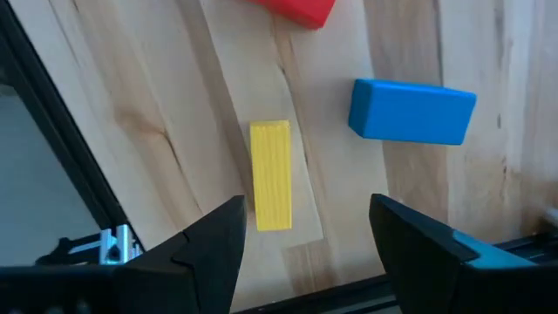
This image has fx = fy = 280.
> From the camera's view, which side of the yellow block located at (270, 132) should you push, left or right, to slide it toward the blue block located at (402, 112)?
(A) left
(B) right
(A)
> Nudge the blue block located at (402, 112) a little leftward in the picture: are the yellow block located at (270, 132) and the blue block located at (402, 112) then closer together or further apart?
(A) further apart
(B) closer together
(B)
